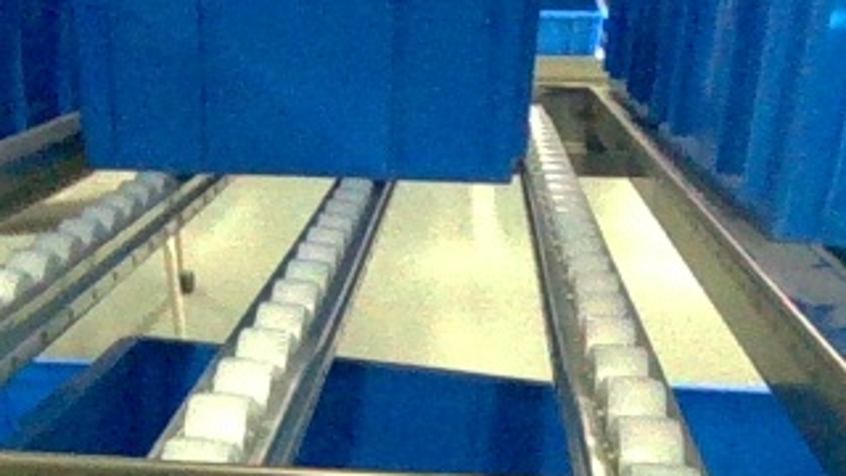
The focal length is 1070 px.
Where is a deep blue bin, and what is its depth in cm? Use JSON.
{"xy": [220, 62], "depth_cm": 76.4}
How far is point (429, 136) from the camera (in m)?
0.761
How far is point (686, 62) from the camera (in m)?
0.772
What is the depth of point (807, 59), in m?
0.487
